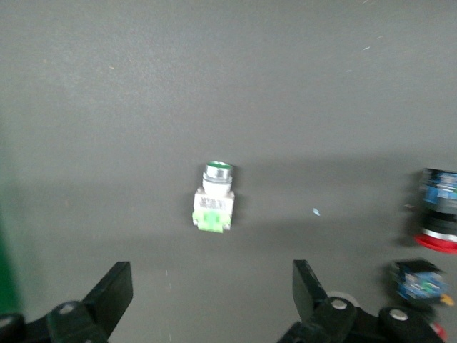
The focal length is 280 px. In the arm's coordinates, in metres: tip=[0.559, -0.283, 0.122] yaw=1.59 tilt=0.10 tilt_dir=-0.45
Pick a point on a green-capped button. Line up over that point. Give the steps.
Green-capped button: pixel (213, 200)
Spot straight below the gripper: (224, 220)
Gap right in the image ≈ -0.011 m
Gap up in the image ≈ 0.020 m
Image right, in the arm's axes = (cos(yaw), sin(yaw)) = (cos(1.59), sin(1.59)) = (-0.019, 1.000)
Image up, in the arm's axes = (-sin(yaw), cos(yaw)) = (-1.000, -0.019)
Move = gap right * image right + gap up * image up = -0.011 * (-0.019, 1.000) + 0.020 * (-1.000, -0.019) = (-0.020, -0.011) m
New position = tip + move = (0.559, -0.283) + (-0.020, -0.011) = (0.539, -0.294) m
Length of the move = sqrt((-0.020)^2 + (-0.011)^2) = 0.023 m
Lined up before moving (within 0.02 m)? 0.023 >= 0.02, so no
